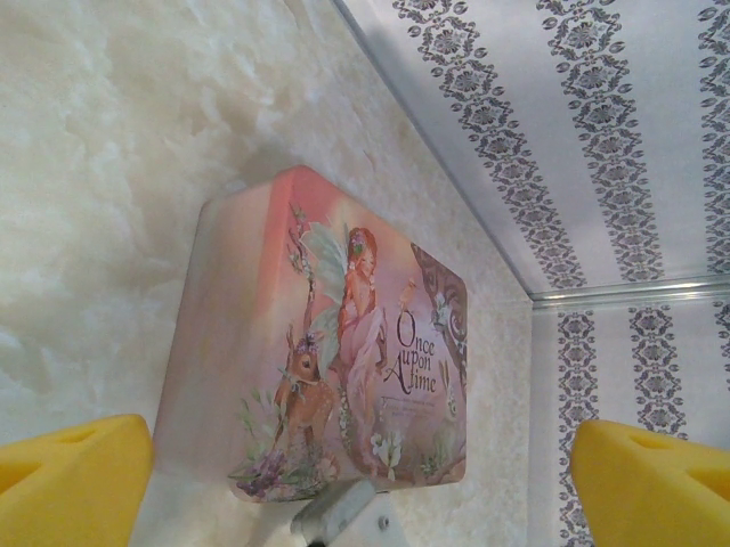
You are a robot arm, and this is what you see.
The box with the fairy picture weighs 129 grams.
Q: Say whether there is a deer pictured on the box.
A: Yes, a deer is pictured on the box.
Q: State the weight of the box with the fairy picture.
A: 129 grams
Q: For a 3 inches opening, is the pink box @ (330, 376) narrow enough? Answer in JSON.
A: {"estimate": false}
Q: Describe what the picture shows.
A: A pink box decorated with a winged fairy and animals rests on a pale marbled surface beside white panels with ornate grey stripes, with yellow gripper fingers at the edges.
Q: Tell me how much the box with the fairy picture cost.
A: Can't tell from the photo.
